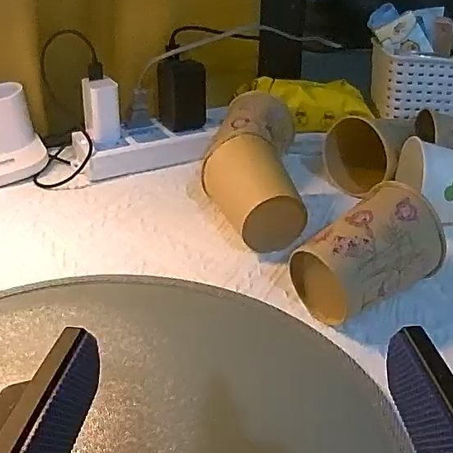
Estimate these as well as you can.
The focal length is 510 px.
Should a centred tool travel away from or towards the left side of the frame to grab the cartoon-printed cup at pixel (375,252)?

away from

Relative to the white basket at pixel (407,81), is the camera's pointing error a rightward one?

no

